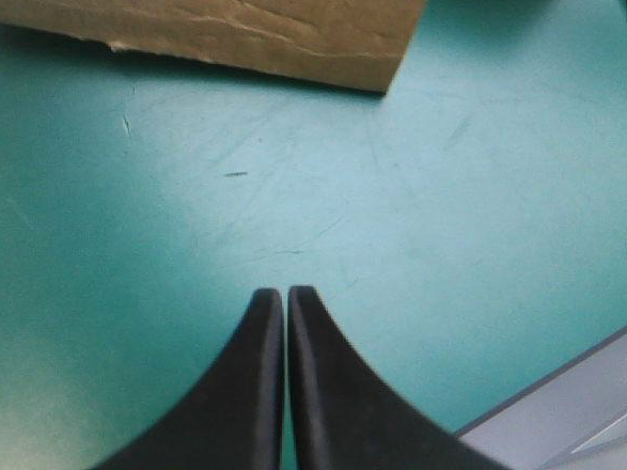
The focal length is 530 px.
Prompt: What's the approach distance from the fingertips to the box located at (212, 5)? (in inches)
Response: 4.3

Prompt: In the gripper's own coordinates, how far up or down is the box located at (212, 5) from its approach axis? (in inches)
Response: 2.6 up

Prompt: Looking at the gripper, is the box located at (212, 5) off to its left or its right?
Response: left

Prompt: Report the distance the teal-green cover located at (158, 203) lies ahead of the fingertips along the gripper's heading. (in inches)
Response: 3.7

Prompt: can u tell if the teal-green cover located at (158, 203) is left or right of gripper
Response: left

